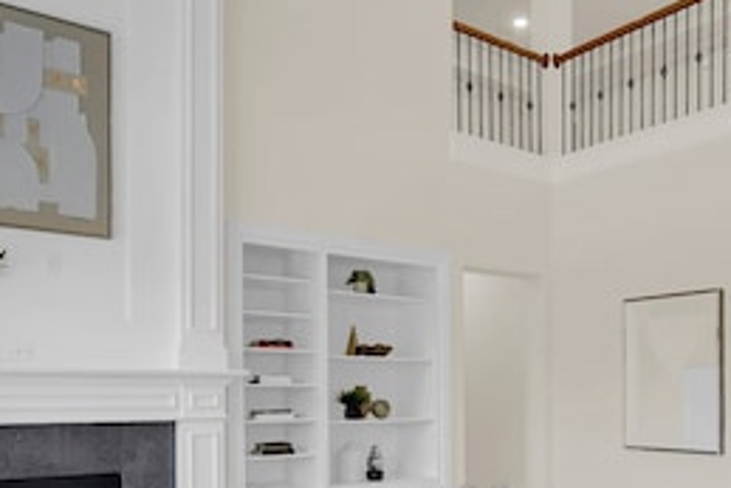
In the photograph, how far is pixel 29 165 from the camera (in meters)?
5.10

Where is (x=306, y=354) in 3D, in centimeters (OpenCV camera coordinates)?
(-40, 82, 615)

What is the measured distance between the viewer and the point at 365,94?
6480mm

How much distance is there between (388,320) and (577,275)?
5.53 feet

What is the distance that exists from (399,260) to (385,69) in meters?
1.45

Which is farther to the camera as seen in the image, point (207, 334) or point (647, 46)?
point (647, 46)

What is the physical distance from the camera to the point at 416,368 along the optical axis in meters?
6.72

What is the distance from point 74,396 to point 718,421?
166 inches

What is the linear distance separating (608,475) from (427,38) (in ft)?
12.5

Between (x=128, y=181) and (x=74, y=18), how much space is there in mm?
961

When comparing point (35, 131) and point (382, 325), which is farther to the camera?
point (382, 325)

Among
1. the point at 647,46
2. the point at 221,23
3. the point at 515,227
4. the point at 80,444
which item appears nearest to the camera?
the point at 80,444

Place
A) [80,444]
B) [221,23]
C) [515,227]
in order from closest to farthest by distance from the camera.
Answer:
1. [80,444]
2. [221,23]
3. [515,227]

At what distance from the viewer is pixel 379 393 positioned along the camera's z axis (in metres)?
6.73

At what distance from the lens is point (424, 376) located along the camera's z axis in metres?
6.65

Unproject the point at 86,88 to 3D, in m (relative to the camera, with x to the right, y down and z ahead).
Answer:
(-1.55, -0.85, 5.34)

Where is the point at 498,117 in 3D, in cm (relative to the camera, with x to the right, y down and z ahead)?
(122, -111, 756)

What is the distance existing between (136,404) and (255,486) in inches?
51.5

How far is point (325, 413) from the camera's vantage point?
5952 millimetres

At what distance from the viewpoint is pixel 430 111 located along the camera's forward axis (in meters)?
6.78

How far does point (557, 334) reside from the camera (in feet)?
23.3

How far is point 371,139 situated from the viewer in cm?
645

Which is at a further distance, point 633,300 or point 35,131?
point 633,300
